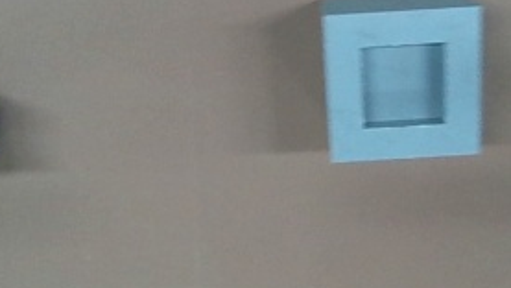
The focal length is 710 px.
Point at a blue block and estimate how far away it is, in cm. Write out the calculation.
Pixel: (401, 52)
Endpoints: (325, 80), (479, 71)
Apparent span = √((479 − 325)² + (80 − 71)²) = 154 px
True span ≈ 9.2 cm
Depth = focal length × true span ÷ apparent span = 710 × 9.2 ÷ 154 = 42.4 cm
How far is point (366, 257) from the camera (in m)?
0.538
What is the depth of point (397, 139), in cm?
43.1
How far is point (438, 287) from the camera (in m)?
0.546
